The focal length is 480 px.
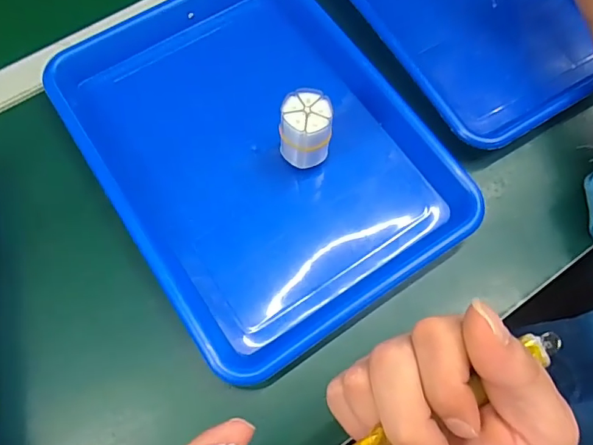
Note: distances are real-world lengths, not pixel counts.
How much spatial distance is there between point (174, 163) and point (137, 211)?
0.195 feet

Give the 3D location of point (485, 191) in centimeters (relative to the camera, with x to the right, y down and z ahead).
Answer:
(31.9, -5.3, 80.1)

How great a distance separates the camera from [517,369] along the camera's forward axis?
17.9 centimetres

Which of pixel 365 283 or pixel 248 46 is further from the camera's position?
pixel 248 46

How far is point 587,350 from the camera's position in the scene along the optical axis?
56.2cm

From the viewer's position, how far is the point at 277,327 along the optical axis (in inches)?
14.08

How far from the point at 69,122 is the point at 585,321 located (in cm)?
58.2

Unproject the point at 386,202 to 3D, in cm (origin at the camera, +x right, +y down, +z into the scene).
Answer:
(7.7, -1.8, 40.9)

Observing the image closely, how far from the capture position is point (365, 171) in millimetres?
421

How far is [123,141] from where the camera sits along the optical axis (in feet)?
1.34

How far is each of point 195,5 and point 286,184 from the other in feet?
0.65

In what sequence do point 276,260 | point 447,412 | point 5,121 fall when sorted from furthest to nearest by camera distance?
point 5,121 > point 276,260 > point 447,412

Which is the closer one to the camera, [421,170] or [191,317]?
[191,317]

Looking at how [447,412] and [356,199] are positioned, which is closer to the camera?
[447,412]

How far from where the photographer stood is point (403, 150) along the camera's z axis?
416mm

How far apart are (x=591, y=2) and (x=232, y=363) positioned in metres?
0.40

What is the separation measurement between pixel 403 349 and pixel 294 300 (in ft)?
0.59

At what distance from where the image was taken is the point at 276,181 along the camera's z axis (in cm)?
41.8

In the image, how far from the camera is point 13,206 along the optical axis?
0.39m

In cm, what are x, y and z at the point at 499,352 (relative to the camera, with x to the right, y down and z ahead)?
(7.6, 4.9, 17.8)

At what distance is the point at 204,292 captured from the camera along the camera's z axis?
363mm

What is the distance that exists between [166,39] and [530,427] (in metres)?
0.43

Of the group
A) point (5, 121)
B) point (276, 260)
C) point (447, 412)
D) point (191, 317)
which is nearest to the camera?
point (447, 412)
